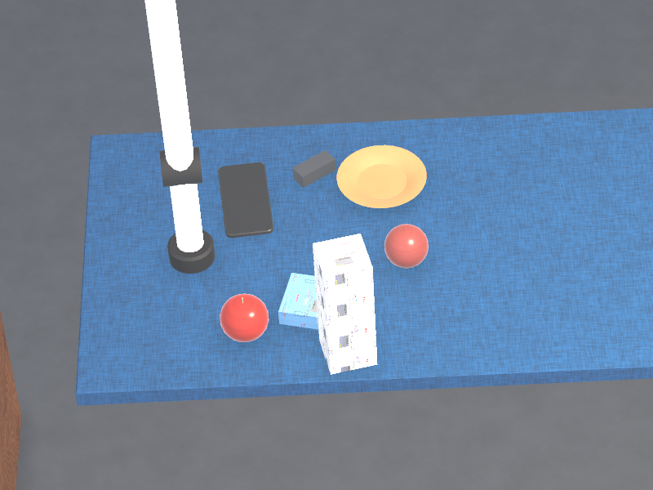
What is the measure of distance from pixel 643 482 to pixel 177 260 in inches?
41.10

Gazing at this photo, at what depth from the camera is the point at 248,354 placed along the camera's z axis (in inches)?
151.08

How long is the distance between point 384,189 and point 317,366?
37.5 cm

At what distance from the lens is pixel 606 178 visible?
4.058m

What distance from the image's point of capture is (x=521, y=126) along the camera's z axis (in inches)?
163.33

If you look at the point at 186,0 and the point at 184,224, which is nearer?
the point at 184,224

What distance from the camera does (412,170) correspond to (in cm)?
407.5

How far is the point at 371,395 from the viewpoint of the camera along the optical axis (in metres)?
4.686

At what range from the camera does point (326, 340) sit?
3.773 meters

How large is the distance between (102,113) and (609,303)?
165.5 centimetres

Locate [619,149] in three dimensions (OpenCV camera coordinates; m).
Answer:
(0.461, -0.150, 4.101)

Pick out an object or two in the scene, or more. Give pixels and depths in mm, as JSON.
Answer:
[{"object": "phone", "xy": [245, 200], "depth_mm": 4049}]

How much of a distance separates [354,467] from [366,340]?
842 millimetres

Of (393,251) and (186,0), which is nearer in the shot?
(393,251)

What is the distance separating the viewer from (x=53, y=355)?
4.789m

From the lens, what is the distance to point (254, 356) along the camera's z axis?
12.577 ft

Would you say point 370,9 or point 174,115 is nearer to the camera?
point 174,115

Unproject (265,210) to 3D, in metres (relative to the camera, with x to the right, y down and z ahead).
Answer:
(-0.094, -0.054, 4.032)
